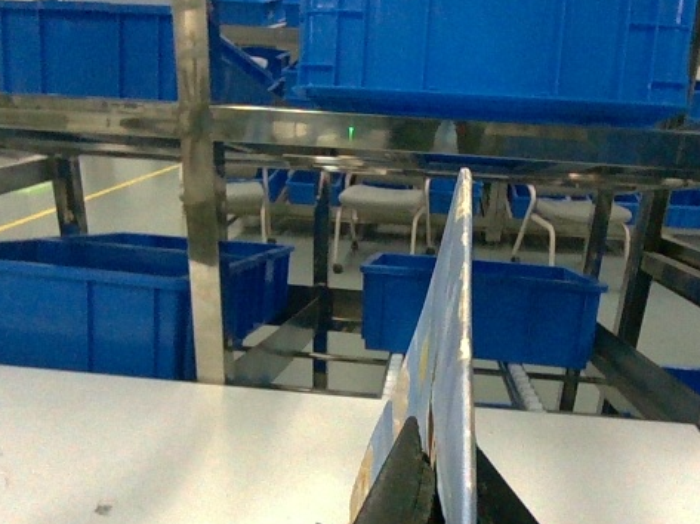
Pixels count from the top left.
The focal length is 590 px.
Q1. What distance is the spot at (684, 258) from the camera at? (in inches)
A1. 45.3 inches, roughly.

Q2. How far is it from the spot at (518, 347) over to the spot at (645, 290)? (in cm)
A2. Close to 36.5 centimeters.

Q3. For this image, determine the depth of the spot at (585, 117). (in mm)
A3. Approximately 633 millimeters.

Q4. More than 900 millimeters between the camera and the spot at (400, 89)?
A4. no

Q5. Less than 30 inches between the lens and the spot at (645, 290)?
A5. no

